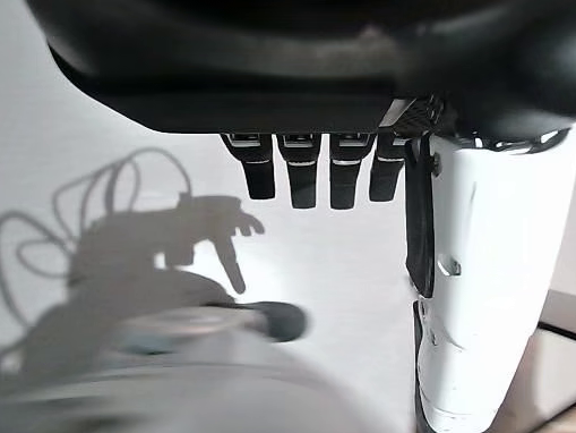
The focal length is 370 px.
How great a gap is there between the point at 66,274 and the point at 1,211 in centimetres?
12.2

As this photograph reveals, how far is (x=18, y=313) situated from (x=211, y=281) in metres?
0.263

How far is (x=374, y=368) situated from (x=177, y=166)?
0.513 meters

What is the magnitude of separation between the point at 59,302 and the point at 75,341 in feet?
0.206

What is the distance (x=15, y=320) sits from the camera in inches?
21.86

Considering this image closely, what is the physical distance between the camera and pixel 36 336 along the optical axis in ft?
1.835

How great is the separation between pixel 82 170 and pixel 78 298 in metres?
0.191

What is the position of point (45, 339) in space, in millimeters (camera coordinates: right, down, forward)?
(-346, 178, 561)

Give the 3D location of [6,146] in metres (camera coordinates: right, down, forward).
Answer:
(-0.397, -0.098, 0.569)

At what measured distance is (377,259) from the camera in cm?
69.9

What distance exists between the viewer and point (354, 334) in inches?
26.71

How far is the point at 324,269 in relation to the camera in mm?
672

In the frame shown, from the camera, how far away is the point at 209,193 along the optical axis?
2.080 feet

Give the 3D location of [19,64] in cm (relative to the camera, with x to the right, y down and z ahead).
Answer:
(-38.2, -21.8, 57.7)

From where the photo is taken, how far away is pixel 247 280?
63.7cm

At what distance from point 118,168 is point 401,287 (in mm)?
542

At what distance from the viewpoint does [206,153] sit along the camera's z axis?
2.096 ft

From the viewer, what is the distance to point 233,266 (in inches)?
24.96
